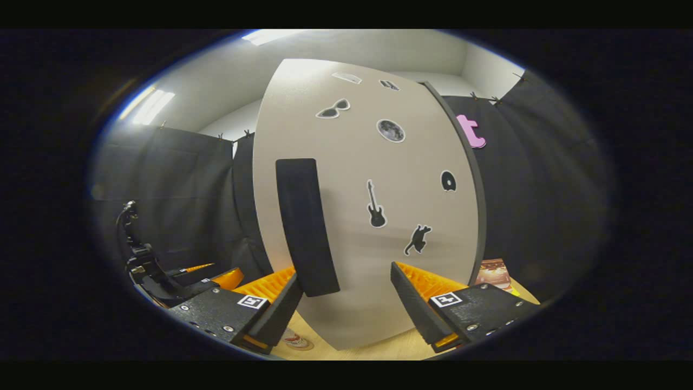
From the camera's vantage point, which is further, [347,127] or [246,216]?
[246,216]

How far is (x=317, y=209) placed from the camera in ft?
0.406

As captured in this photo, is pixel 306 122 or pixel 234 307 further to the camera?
pixel 306 122

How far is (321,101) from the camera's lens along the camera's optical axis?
0.172m

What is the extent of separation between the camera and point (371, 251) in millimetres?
166

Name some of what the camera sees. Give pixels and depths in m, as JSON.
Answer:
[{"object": "dark handle", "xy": [305, 225], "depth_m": 0.121}]

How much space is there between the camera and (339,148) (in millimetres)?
170

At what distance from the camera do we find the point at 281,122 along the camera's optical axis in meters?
0.152

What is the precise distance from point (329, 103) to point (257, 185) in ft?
0.440

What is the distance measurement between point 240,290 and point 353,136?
0.629ft

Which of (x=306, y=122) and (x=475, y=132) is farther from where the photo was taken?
(x=475, y=132)

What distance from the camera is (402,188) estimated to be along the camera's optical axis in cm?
18.9

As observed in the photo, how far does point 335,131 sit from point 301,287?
6.84 inches

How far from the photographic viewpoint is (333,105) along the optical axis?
0.177 m

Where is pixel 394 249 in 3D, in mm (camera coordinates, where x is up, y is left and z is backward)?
(-61, -51, -175)

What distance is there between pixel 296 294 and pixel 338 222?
82 millimetres

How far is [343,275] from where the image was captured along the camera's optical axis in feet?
0.506

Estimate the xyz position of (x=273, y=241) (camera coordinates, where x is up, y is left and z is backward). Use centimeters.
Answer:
(-4.3, 6.6, -13.9)
